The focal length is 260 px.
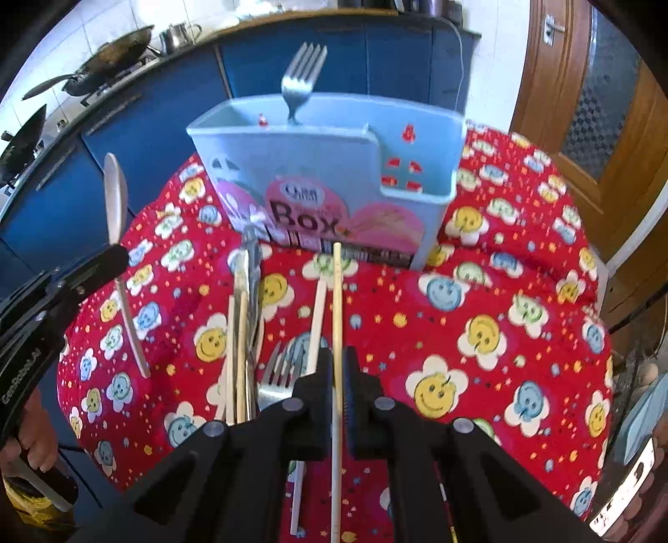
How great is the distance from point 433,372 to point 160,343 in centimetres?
21.4

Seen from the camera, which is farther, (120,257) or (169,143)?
(169,143)

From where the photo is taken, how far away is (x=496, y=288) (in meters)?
0.17

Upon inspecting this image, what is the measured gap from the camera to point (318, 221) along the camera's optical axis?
0.18 meters

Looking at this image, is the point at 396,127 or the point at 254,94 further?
the point at 254,94

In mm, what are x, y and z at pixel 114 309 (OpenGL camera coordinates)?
(-239, -21, -201)

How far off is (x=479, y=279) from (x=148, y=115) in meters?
0.71

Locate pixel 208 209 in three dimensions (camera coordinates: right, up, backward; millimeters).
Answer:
(-149, 95, -268)

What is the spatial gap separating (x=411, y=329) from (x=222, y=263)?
0.546 ft

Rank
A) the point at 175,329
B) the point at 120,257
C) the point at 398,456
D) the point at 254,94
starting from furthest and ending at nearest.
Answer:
1. the point at 254,94
2. the point at 175,329
3. the point at 120,257
4. the point at 398,456

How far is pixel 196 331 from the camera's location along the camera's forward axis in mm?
182

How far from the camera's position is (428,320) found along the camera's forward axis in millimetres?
167

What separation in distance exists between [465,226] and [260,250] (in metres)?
0.18

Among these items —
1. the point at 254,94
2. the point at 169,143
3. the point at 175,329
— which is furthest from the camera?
the point at 254,94

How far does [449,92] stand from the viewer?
0.90 metres

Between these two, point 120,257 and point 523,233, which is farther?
point 523,233

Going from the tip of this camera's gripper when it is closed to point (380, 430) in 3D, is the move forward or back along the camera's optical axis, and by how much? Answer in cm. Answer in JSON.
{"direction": "back", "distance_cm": 5.9}

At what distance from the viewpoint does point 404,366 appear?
15.3 centimetres

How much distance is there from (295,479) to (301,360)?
0.08 m

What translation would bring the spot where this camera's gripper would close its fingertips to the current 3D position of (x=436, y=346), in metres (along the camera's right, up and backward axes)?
(0.066, 0.000, -0.028)

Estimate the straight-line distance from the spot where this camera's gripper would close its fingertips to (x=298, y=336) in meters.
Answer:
0.05

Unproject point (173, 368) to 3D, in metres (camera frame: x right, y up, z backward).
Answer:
(-0.127, -0.062, -0.167)

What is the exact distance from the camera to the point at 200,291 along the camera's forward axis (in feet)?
0.65

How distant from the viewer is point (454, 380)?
0.472ft

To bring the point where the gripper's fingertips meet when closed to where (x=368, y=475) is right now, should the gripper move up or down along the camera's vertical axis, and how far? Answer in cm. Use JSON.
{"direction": "down", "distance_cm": 7.3}

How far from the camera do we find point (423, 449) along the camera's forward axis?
0.06m

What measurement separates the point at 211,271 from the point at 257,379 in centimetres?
11.0
